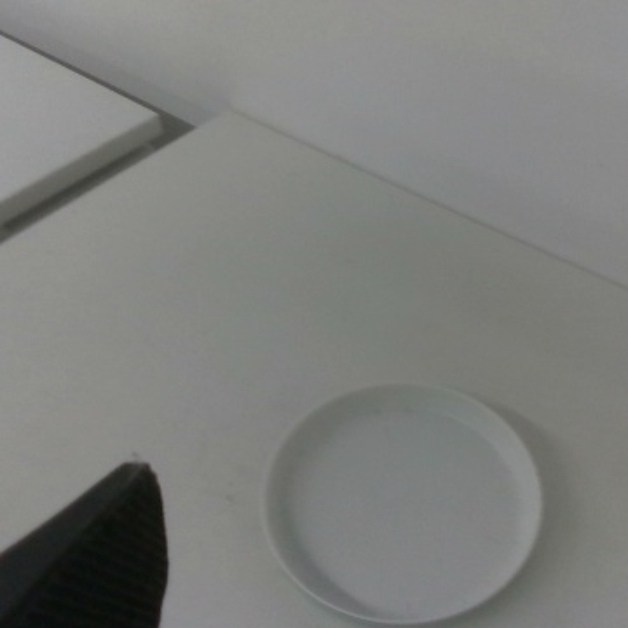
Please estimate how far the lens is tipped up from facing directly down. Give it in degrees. 46
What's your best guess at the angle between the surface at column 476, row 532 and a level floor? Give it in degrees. 1
